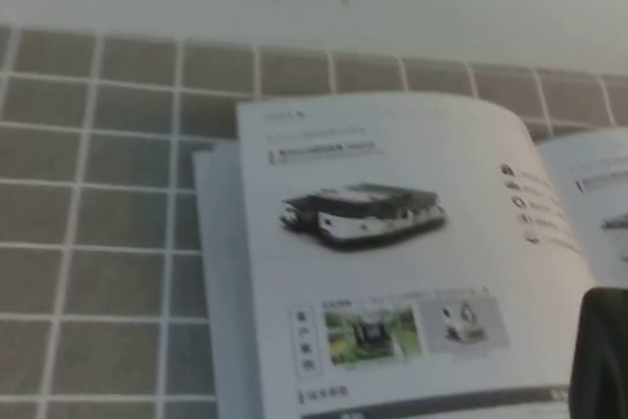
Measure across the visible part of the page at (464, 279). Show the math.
True size: about 18.0 cm
Endpoints: (252, 279), (591, 279)
Size in the image = 591 - 252 = 339 px
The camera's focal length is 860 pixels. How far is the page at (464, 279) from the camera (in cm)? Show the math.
Distance from the camera = focal length * true size / size in the image = 860 * 18.0 / 339 = 45.7 cm
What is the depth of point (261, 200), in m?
0.446
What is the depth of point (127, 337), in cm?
40.7
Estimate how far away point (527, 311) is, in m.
0.429
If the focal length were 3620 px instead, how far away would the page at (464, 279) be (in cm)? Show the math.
Distance from the camera = focal length * true size / size in the image = 3620 * 18.0 / 339 = 192.2 cm
